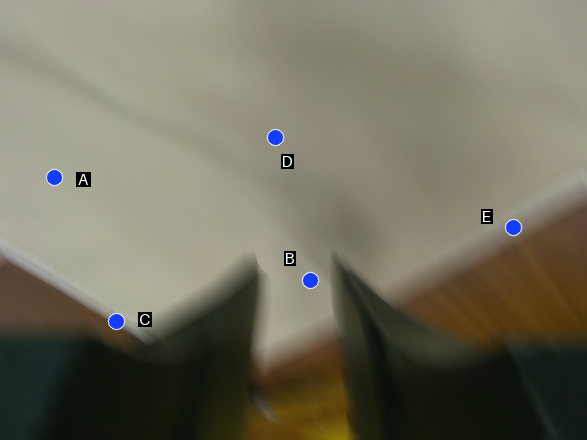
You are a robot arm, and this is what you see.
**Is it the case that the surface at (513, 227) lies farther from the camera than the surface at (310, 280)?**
No.

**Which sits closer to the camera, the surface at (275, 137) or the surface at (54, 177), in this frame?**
surface at (275, 137)

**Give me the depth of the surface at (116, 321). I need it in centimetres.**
23.5

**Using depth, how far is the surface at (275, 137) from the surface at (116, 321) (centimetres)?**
17.3

